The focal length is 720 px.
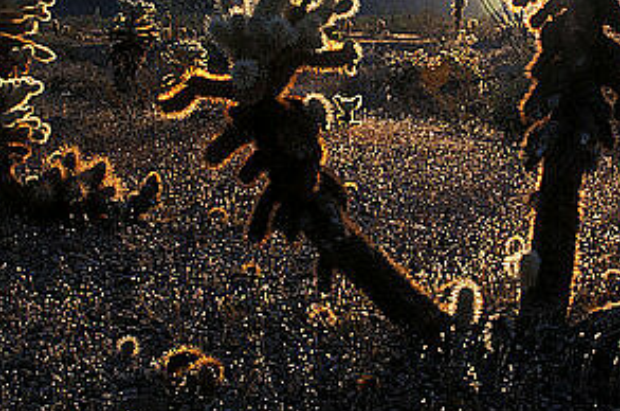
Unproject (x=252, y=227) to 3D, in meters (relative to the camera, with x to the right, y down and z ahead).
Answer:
(-0.31, 0.12, 4.11)

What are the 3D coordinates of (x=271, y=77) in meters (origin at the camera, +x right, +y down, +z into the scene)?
(-0.20, -0.70, 3.97)

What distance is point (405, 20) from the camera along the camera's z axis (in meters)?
37.2

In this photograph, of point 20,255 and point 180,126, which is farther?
point 180,126

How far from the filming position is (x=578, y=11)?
12.8ft

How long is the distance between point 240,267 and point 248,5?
8.99 feet

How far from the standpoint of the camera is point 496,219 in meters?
7.16

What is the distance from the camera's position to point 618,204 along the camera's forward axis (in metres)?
7.53

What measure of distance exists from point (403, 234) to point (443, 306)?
7.19 feet

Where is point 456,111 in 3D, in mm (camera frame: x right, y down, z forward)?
(2867, -1845, 13898)

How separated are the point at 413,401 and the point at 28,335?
2770 mm

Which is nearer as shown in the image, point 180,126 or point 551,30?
point 551,30

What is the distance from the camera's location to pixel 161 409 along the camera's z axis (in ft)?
14.3

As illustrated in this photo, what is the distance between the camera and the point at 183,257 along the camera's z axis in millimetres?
6594

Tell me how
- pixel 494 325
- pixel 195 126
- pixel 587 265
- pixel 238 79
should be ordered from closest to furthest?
pixel 238 79 < pixel 494 325 < pixel 587 265 < pixel 195 126

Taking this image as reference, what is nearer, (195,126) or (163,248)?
(163,248)

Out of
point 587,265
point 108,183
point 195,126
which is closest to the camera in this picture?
point 587,265

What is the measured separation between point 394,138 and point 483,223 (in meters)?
4.02

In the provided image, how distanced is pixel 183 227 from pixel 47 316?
1.97 metres

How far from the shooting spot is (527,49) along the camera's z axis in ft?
45.6

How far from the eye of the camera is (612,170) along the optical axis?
9059 millimetres

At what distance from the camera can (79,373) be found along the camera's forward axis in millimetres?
4795

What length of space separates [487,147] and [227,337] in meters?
6.35
